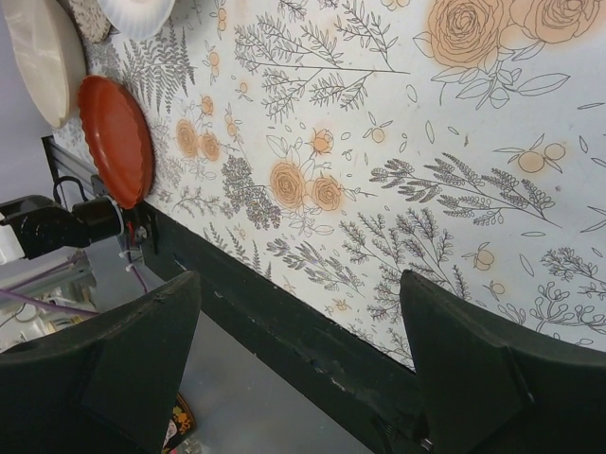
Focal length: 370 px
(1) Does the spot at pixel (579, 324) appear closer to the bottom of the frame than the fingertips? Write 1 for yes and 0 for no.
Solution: 1.
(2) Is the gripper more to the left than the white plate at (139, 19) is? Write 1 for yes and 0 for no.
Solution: 0
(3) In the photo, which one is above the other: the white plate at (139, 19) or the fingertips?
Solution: The white plate at (139, 19).
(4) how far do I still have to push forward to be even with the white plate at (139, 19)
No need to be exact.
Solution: About 26 centimeters.
